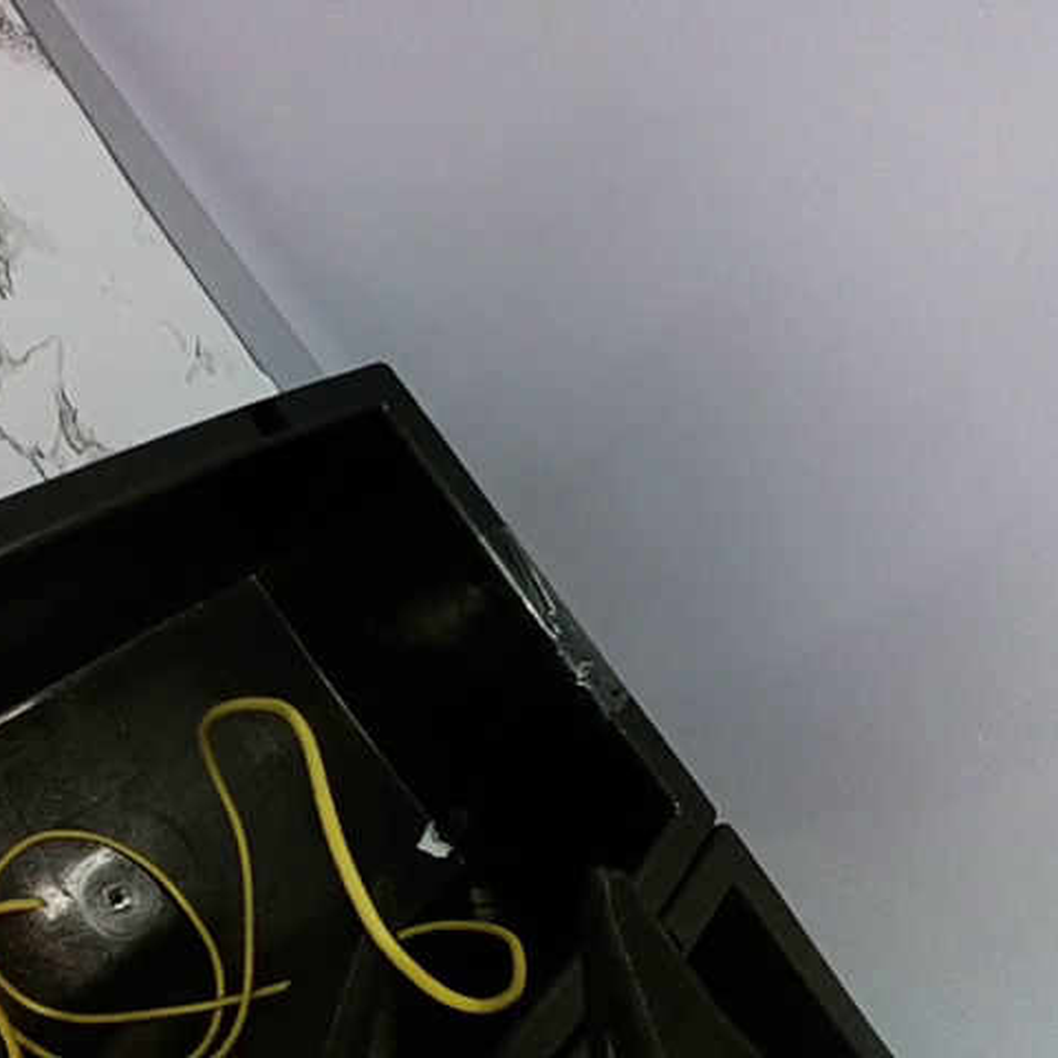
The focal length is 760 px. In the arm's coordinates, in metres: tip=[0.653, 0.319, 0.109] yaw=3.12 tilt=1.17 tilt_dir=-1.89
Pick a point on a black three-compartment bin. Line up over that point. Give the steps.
Black three-compartment bin: at (298, 549)
Spot straight below the gripper: (269, 938)
Offset right in the image ≈ -0.012 m (as if seen from straight overhead; perspective puts the point's pixel right of the landing spot)
Offset up in the image ≈ 0.089 m
Image right, in the arm's axes = (cos(yaw), sin(yaw)) = (cos(3.12), sin(3.12)) = (-1.000, 0.022)
Image up, in the arm's axes = (-sin(yaw), cos(yaw)) = (-0.022, -1.000)
Move = offset right × image right + offset up × image up = -0.012 × (-1.000, 0.022) + 0.089 × (-0.022, -1.000) = (0.010, -0.089) m
Goal = tip + move = (0.653, 0.319) + (0.010, -0.089) = (0.663, 0.230) m
Distance to move = √(0.010² + (-0.089)²) = 0.090 m
Already lined up (within 0.02 m)? 0.090 ≥ 0.02, so no
